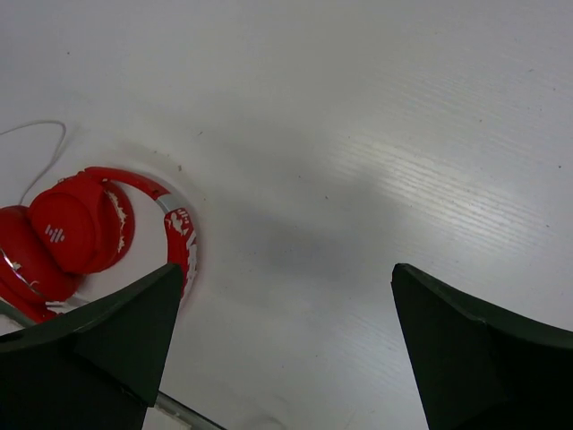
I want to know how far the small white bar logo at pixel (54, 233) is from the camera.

Somewhere near 11.2 in.

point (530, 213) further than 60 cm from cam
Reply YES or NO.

NO

